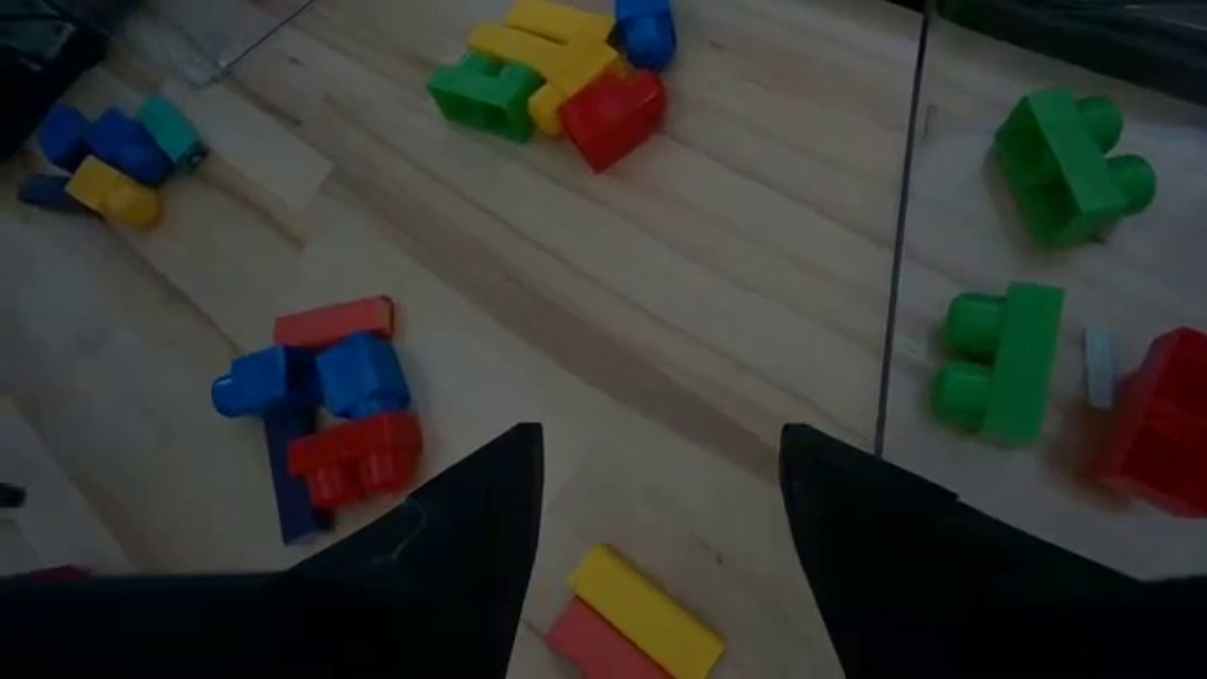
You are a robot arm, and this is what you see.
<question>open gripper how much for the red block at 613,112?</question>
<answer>5.9 centimeters</answer>
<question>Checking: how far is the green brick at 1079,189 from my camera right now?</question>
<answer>The depth is 26.1 centimeters.</answer>
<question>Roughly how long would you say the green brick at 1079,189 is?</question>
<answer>Best guess, 6.7 centimeters.</answer>
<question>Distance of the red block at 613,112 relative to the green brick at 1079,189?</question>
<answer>Around 22.2 centimeters, point to point.</answer>
